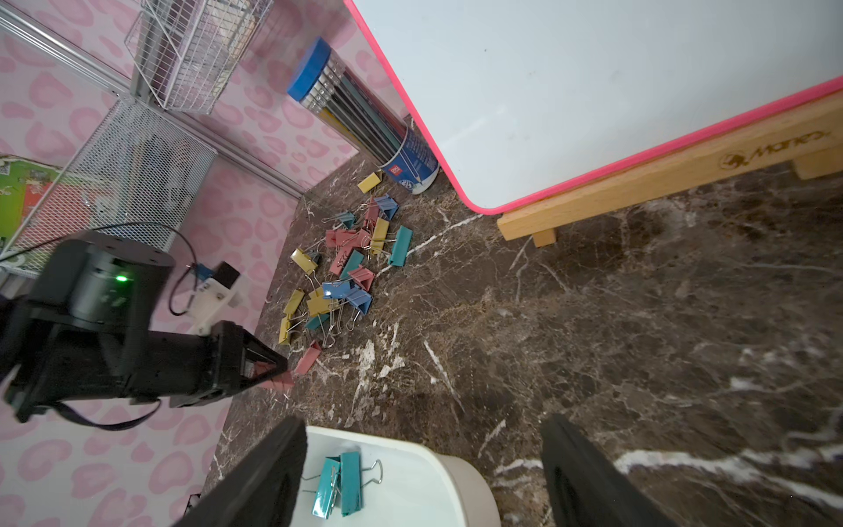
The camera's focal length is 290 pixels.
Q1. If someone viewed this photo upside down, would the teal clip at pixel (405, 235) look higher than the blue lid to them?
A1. yes

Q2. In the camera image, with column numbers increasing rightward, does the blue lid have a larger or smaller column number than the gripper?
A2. smaller

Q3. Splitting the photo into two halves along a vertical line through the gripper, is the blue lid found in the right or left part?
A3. left

